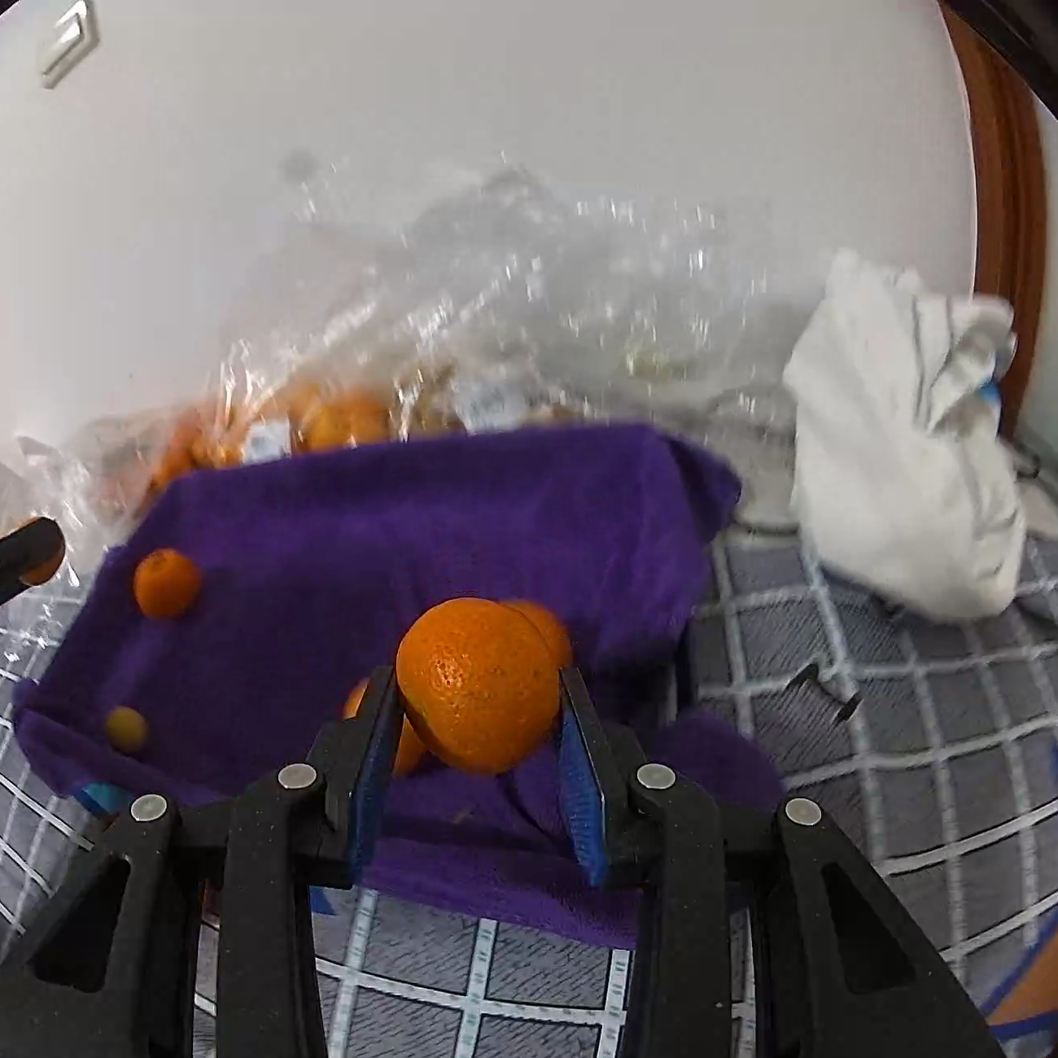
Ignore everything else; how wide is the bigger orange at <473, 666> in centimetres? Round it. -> 3
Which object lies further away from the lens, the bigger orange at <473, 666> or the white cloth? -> white cloth
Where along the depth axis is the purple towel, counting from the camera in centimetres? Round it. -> 27
